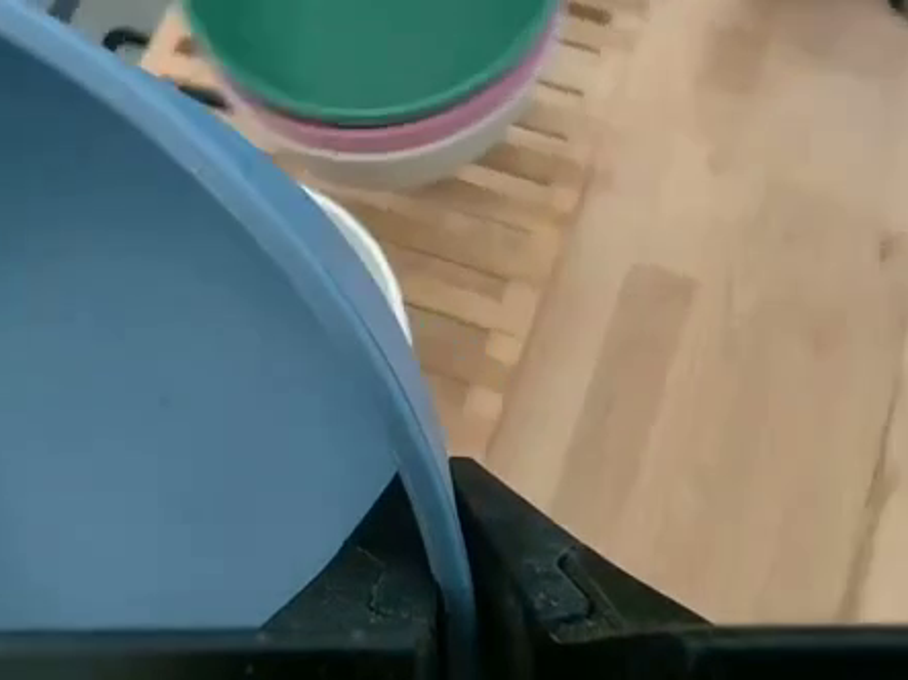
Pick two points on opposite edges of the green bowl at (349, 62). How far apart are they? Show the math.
Real size ≈ 10.7 cm
Opposite edges: (216, 63), (519, 63)
Size in the image = 519 − 216 = 303 px
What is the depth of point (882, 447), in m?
0.43
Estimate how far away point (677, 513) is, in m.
0.43
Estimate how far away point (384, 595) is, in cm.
6.3
